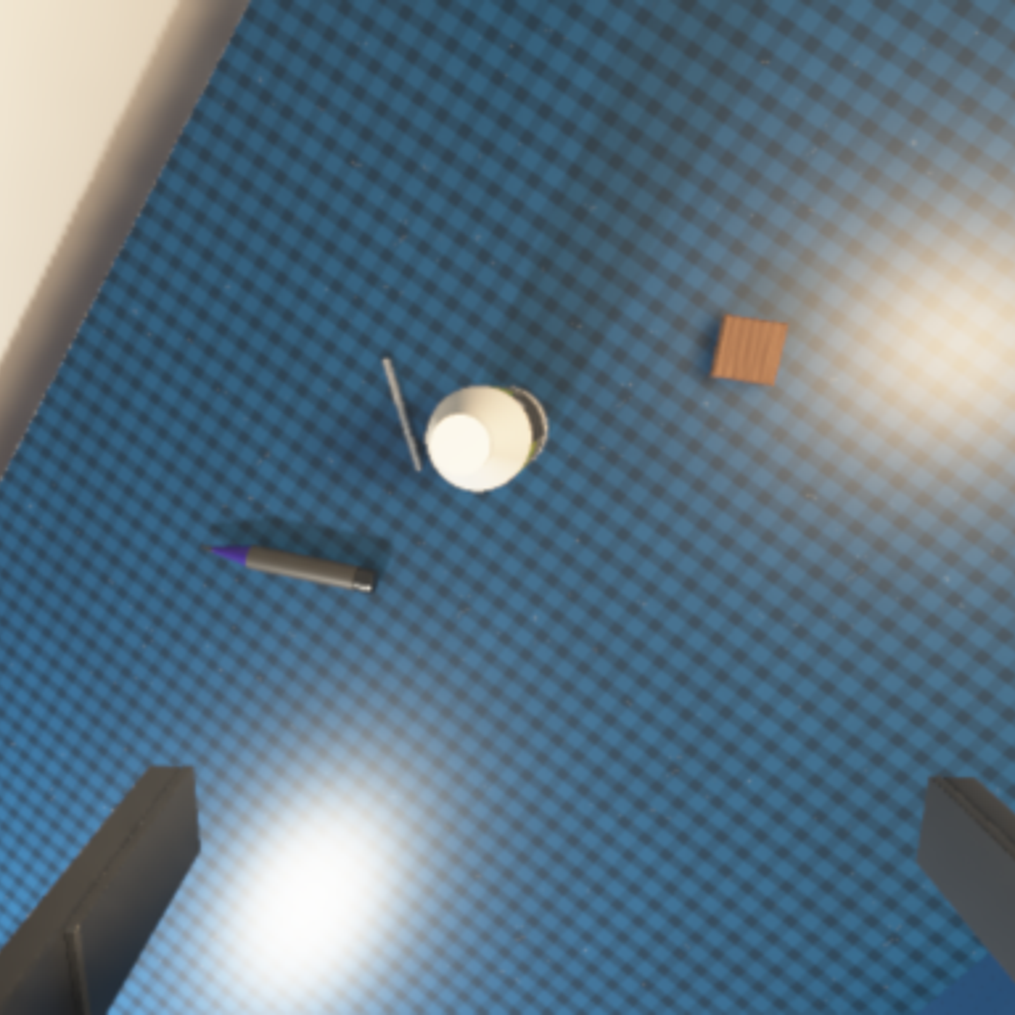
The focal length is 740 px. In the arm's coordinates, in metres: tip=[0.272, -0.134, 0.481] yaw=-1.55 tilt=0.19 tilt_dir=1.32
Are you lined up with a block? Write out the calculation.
Block: pixel (749, 350)
Where the gripper would land: (611, 478)
Gap right in the picture ≈ 0.080 m
Gap up in the picture ≈ 0.083 m
Picture right, in the arm's axes = (cos(yaw), sin(yaw)) = (cos(-1.55), sin(-1.55)) = (0.021, -1.000)
Picture up, in the arm's axes = (-sin(yaw), cos(yaw)) = (1.000, 0.021)
Move = gap right × picture right + gap up × picture up = 0.080 × (0.021, -1.000) + 0.083 × (1.000, 0.021) = (0.085, -0.078) m
New position = tip + move = (0.272, -0.134) + (0.085, -0.078) = (0.357, -0.212) m
Length of the move = √(0.085² + (-0.078)²) = 0.115 m
Lined up (within 0.02 m)? 0.115 ≥ 0.02, so no
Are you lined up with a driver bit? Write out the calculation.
Driver bit: pixel (403, 416)
Where the gripper would land: (611, 478)
Gap right in the picture ≈ -0.143 m
Gap up in the picture ≈ 0.040 m
Picture right, in the arm's axes = (cos(yaw), sin(yaw)) = (cos(-1.55), sin(-1.55)) = (0.021, -1.000)
Picture up, in the arm's axes = (-sin(yaw), cos(yaw)) = (1.000, 0.021)
Move = gap right × picture right + gap up × picture up = -0.143 × (0.021, -1.000) + 0.040 × (1.000, 0.021) = (0.037, 0.144) m
New position = tip + move = (0.272, -0.134) + (0.037, 0.144) = (0.309, 0.010) m
Length of the move = √(0.037² + 0.144²) = 0.149 m
Lined up (within 0.02 m)? 0.149 ≥ 0.02, so no
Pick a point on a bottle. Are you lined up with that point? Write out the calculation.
Bottle: pixel (485, 434)
Where the gripper would land: (611, 478)
Gap right in the picture ≈ -0.060 m
Gap up in the picture ≈ 0.037 m
Picture right, in the arm's axes = (cos(yaw), sin(yaw)) = (cos(-1.55), sin(-1.55)) = (0.021, -1.000)
Picture up, in the arm's axes = (-sin(yaw), cos(yaw)) = (1.000, 0.021)
Move = gap right × picture right + gap up × picture up = -0.060 × (0.021, -1.000) + 0.037 × (1.000, 0.021) = (0.036, 0.061) m
New position = tip + move = (0.272, -0.134) + (0.036, 0.061) = (0.308, -0.073) m
Length of the move = √(0.036² + 0.061²) = 0.071 m
Lined up (within 0.02 m)? 0.071 ≥ 0.02, so no
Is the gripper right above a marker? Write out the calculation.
Marker: pixel (302, 566)
Where the gripper would land: (611, 478)
Gap right in the picture ≈ -0.216 m
Gap up in the picture ≈ -0.068 m
Picture right, in the arm's axes = (cos(yaw), sin(yaw)) = (cos(-1.55), sin(-1.55)) = (0.021, -1.000)
Picture up, in the arm's axes = (-sin(yaw), cos(yaw)) = (1.000, 0.021)
Move = gap right × picture right + gap up × picture up = -0.216 × (0.021, -1.000) + (-0.068) × (1.000, 0.021) = (-0.073, 0.215) m
New position = tip + move = (0.272, -0.134) + (-0.073, 0.215) = (0.199, 0.081) m
Length of the move = √((-0.073)² + 0.215²) = 0.227 m
Lined up (within 0.02 m)? 0.227 ≥ 0.02, so no
